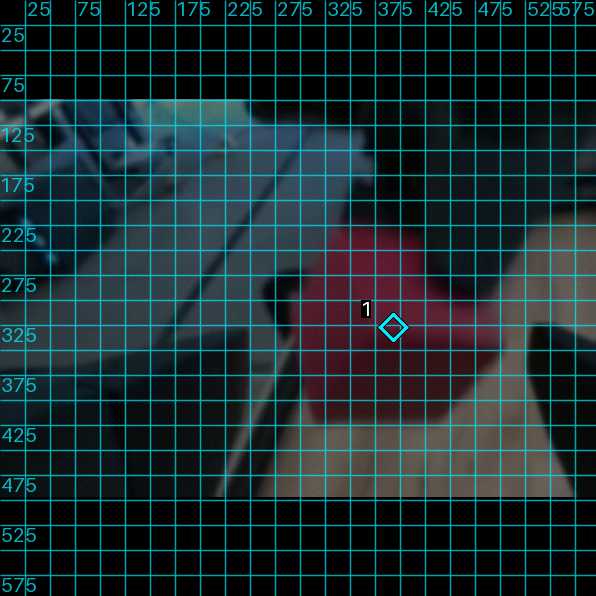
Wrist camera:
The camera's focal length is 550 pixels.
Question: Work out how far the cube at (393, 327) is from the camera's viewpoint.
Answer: 95 millimetres

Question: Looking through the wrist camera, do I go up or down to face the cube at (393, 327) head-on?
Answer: up

